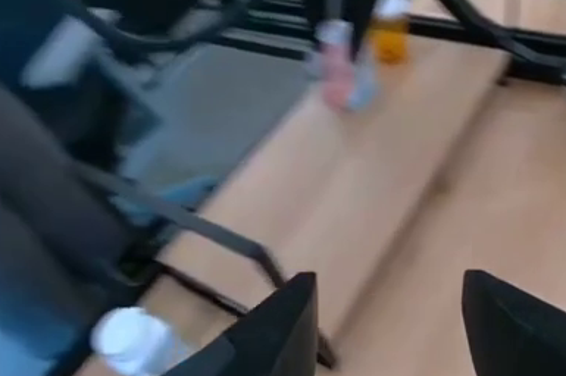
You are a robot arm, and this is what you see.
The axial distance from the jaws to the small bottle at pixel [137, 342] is 21.7 cm.
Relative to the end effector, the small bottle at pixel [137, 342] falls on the left.
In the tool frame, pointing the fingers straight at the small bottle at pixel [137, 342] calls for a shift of 18.1 cm left and 17.2 cm down.
